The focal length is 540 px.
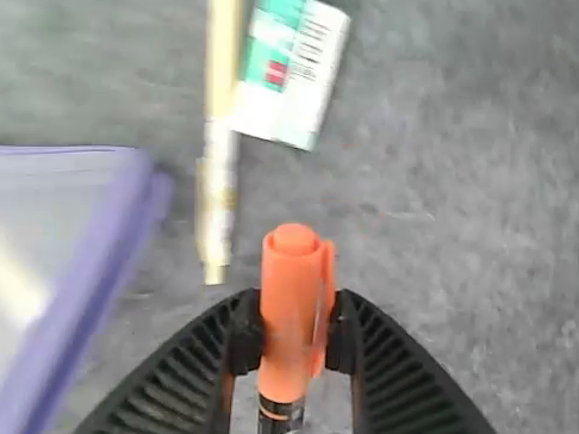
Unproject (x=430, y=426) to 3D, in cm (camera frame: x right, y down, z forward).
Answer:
(2.3, 3.4, 8.5)

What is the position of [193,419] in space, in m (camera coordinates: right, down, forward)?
(-0.015, 0.033, 0.089)

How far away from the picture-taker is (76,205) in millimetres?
271

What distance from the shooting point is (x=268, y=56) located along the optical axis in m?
0.244

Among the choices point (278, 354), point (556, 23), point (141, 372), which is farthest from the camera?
point (556, 23)

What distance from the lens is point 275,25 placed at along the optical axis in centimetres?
24.0

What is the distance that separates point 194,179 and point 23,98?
89 millimetres

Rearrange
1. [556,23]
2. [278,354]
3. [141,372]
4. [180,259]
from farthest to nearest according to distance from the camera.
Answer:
[180,259] > [556,23] > [278,354] > [141,372]

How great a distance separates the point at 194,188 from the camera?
263 millimetres

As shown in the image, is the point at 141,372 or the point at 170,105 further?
the point at 170,105

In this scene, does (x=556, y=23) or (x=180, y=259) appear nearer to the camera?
(x=556, y=23)

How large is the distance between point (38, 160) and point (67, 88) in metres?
0.037

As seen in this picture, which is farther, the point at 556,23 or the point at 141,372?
the point at 556,23

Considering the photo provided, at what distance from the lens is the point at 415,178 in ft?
0.819

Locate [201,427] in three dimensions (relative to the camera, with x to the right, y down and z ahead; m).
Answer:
(-0.014, 0.034, 0.087)

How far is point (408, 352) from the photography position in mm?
106

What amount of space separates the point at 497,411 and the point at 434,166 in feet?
0.411

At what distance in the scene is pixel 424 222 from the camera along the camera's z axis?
252 mm

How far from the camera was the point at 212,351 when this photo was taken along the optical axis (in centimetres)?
10.8

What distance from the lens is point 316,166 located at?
10.00 inches

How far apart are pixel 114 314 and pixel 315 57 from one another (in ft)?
0.522

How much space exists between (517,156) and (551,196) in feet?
0.080

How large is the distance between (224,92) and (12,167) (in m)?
0.111
